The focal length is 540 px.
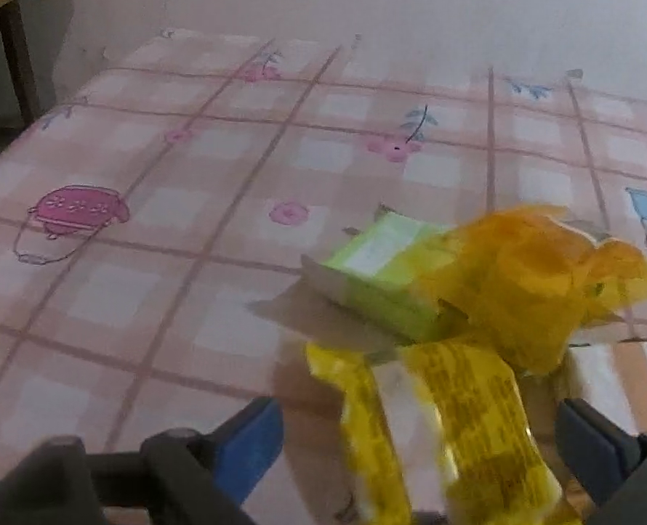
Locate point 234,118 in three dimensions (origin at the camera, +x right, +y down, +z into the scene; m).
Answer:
(-0.060, -0.093, 0.341)

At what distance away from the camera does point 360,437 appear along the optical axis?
157 mm

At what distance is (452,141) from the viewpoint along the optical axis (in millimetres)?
315

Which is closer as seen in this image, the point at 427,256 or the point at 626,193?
the point at 427,256

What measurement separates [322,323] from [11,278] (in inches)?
6.17

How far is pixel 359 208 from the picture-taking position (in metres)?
0.268

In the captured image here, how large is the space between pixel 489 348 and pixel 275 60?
32.3 cm

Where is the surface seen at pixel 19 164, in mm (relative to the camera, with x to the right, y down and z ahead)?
(-200, -63, 307)

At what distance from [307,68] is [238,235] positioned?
201mm

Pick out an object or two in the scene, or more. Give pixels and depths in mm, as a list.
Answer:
- orange-yellow bag [541, 292]: 167 mm
- pale green box [384, 271]: 193 mm
- long yellow snack packet [461, 446]: 153 mm

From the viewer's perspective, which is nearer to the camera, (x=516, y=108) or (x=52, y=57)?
(x=516, y=108)

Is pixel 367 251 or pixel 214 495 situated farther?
pixel 367 251

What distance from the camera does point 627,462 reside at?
84 millimetres

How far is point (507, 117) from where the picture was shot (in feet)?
1.113

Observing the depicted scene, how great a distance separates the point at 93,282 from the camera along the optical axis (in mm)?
231

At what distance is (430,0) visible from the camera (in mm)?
805

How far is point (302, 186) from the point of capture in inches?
11.11

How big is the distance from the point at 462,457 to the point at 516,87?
1.027 ft
